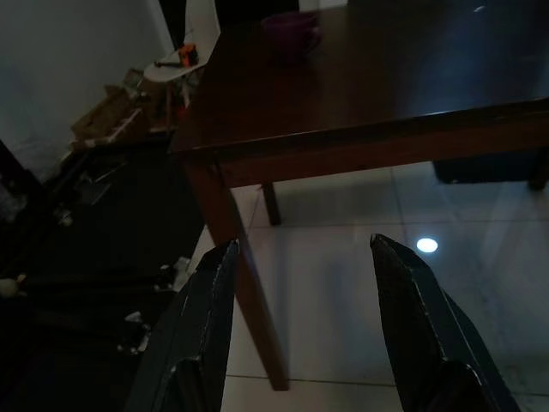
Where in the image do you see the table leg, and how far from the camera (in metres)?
(244, 310), 0.594 metres

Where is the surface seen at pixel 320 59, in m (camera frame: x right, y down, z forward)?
(0.066, -0.227, 0.547)

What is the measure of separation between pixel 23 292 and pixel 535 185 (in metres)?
1.636

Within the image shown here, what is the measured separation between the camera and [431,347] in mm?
72

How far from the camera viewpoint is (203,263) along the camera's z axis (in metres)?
0.094

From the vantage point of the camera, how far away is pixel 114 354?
90.3cm

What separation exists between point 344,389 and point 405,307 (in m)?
0.798

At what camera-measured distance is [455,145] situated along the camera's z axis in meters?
0.392

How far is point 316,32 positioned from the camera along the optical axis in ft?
1.723

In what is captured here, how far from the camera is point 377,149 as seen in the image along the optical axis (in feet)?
1.295

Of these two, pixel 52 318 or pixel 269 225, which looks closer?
pixel 52 318

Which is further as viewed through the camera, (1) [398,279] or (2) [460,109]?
(2) [460,109]

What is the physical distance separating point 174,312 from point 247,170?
339mm

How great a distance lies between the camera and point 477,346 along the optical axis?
69 mm

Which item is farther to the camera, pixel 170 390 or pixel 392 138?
pixel 392 138

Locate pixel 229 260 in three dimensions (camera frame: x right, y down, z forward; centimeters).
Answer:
(-1.4, 1.6, 10.1)

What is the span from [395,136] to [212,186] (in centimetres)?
21.6

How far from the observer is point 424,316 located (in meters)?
0.076
